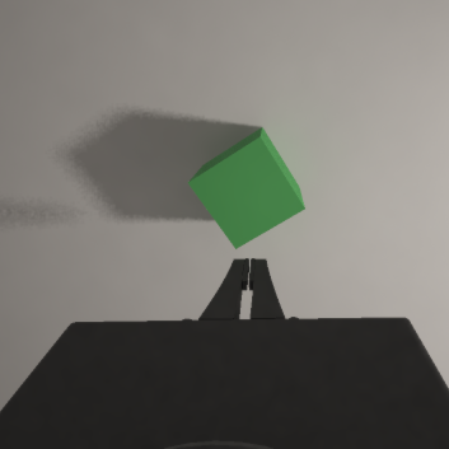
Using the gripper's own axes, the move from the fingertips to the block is 0.1 centimetres to the left, 3.1 centimetres up and 2.1 centimetres forward.
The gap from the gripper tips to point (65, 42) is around 15.7 centimetres.
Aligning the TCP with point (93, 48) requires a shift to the left.
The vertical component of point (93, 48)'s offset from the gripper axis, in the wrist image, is 9.7 centimetres up.
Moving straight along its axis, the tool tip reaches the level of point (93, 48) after 6.6 centimetres.
